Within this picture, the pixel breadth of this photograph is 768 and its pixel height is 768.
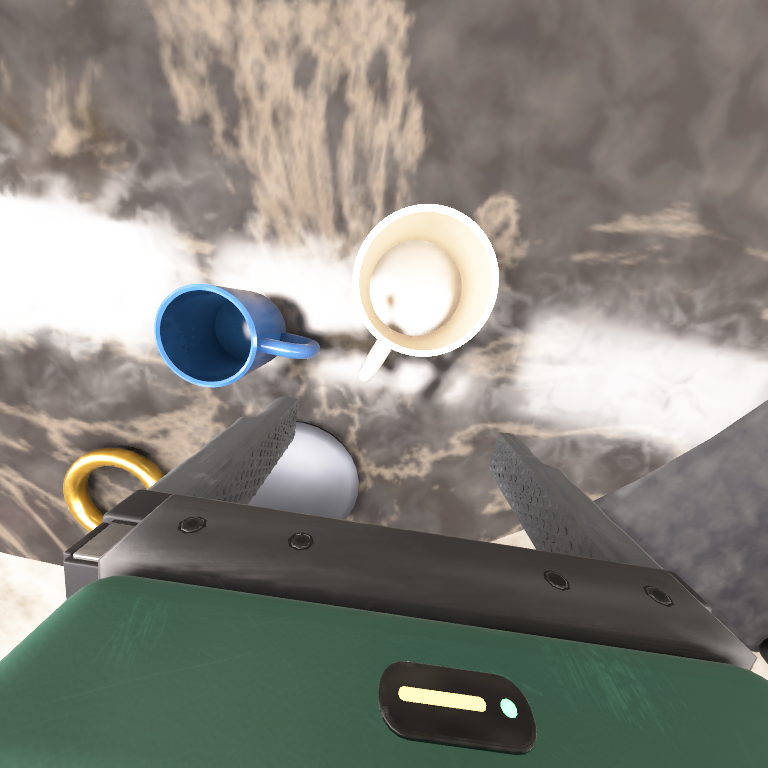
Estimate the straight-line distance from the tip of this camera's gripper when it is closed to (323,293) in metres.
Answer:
0.161

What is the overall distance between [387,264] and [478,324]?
0.108 meters

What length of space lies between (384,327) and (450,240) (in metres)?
0.079

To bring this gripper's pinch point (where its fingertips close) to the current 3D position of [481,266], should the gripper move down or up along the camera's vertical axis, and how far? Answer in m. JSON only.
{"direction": "up", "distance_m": 0.106}

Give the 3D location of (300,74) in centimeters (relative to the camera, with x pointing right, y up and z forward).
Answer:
(-6.3, 23.5, 25.0)

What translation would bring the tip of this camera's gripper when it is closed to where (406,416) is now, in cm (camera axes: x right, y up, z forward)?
(1.5, -0.2, 13.0)

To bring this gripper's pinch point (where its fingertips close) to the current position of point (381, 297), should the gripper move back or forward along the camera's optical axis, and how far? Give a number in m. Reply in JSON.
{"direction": "forward", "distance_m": 0.098}

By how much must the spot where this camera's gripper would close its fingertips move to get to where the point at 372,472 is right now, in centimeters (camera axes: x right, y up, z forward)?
(-1.8, -6.0, 14.5)

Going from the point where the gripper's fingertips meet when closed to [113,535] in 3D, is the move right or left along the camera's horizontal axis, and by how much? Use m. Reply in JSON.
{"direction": "left", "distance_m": 0.064}

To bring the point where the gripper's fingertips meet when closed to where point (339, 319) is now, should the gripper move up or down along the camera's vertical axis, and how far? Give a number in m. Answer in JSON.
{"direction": "up", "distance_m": 0.086}

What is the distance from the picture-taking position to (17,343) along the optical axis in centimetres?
30.3

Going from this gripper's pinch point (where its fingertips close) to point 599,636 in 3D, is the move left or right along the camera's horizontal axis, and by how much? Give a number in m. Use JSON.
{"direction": "right", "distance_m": 0.029}

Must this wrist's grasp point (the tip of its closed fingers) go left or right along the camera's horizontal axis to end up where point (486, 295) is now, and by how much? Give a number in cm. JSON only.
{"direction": "right", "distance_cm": 5.9}

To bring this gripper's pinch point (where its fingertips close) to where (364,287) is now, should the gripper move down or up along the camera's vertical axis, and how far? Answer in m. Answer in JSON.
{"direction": "up", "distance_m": 0.098}

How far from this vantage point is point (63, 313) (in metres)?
0.296

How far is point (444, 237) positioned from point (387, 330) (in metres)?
0.079

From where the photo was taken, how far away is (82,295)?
292mm

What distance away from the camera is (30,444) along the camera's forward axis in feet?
1.074

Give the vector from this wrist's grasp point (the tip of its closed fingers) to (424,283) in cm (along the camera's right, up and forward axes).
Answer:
(2.8, 11.3, 9.5)

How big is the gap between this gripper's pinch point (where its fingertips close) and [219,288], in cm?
14.9
